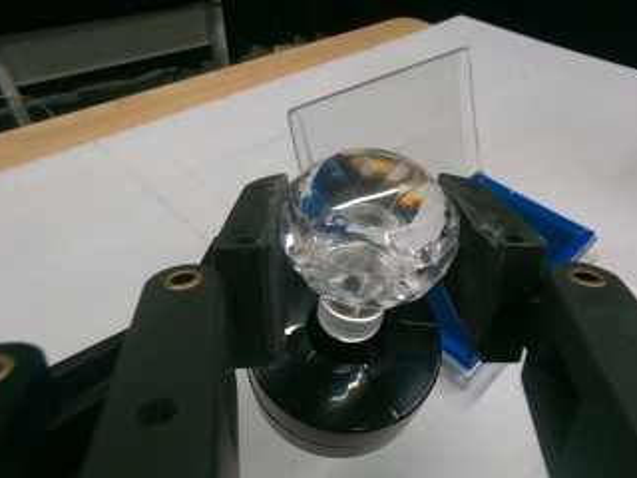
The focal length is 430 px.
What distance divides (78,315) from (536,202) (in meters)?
0.271

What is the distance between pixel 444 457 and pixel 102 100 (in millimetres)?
1746

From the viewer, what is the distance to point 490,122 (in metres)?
0.380

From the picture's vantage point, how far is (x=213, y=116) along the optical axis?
37.6 cm

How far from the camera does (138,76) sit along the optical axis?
1620mm

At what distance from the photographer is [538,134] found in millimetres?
366

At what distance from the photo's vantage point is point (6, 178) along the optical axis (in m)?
0.305

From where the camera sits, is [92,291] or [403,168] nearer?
[403,168]

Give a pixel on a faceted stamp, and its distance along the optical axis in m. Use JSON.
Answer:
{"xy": [369, 228], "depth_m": 0.089}

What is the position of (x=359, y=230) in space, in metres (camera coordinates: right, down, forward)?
(0.009, -0.002, 0.089)

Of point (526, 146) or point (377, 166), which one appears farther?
point (526, 146)

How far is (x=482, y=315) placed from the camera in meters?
0.087

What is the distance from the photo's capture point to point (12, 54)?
1.343 m

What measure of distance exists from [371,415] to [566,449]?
0.048 metres

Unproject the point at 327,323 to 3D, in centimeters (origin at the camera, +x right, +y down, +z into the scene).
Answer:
(0.2, 2.1, 10.5)

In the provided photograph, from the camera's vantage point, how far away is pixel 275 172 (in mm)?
317

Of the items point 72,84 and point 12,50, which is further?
point 72,84

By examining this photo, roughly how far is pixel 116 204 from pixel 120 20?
146.1cm
